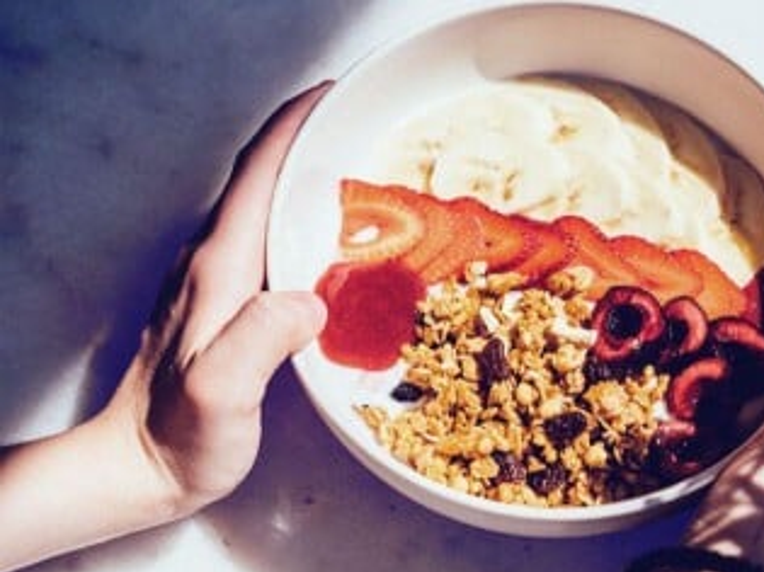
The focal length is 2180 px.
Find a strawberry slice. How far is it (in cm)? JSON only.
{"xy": [658, 267], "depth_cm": 68.4}
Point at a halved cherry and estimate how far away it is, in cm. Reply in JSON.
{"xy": [626, 323], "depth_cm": 67.8}
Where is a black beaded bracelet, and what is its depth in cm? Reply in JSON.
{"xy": [723, 568], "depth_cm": 63.9}
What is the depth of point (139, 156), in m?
0.724
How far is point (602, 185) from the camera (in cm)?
69.0
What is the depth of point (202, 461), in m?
0.654
